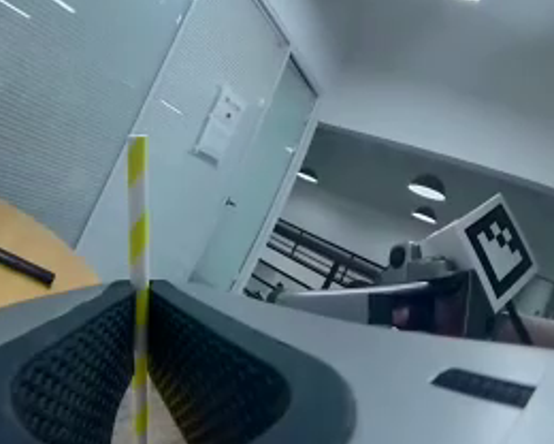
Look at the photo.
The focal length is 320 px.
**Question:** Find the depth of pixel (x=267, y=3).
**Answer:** 1.90 metres

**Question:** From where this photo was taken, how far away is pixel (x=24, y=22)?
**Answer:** 0.76 metres

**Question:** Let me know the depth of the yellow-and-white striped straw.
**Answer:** 0.10 metres

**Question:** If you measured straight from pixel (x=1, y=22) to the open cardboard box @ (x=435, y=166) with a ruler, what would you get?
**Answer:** I can't find the open cardboard box in this picture.

